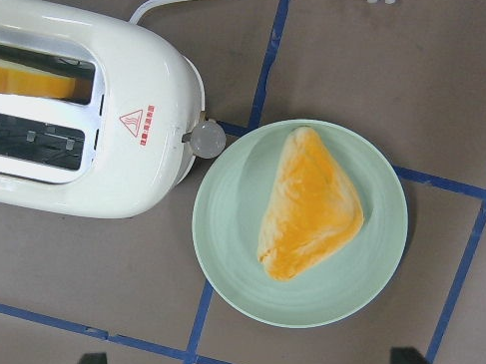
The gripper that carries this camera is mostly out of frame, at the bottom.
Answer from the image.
**Question:** What's the horizontal offset of the green plate at [370, 273] from the tool tip in this view? No need to be exact.
**Answer:** Right: 14 cm

**Question:** How far must the end effector move forward until its tips are level with the green plate at [370, 273]? No need to be exact.
**Answer:** 28 cm

